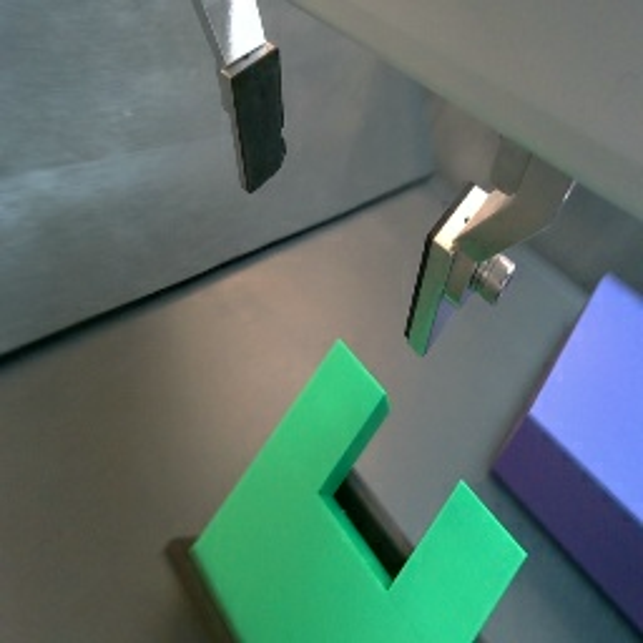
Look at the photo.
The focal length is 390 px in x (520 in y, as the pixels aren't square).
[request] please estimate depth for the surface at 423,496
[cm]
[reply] 26
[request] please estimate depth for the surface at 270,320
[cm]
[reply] 32
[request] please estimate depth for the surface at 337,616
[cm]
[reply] 16
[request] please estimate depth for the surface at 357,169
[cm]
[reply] 46
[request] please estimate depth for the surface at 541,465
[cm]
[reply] 25
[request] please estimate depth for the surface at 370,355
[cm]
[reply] 33
